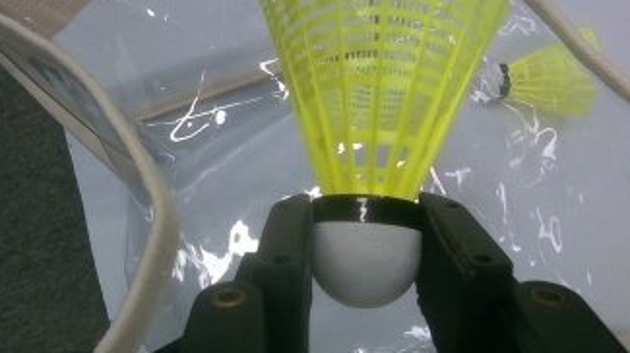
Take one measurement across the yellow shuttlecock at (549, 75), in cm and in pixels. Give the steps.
True size ≈ 6.2 cm
Opposite edges: (510, 63), (595, 90)
Size in pixels = √((595 - 510)² + (90 - 63)²) = 89 px
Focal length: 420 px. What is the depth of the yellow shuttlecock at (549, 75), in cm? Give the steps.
Depth = focal length × true size / size in pixels = 420 × 6.2 / 89 = 29.3 cm
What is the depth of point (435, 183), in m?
0.315
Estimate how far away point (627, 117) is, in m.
0.351
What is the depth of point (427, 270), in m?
0.094
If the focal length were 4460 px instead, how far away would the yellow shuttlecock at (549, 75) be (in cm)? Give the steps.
Depth = focal length × true size / size in pixels = 4460 × 6.2 / 89 = 310.7 cm
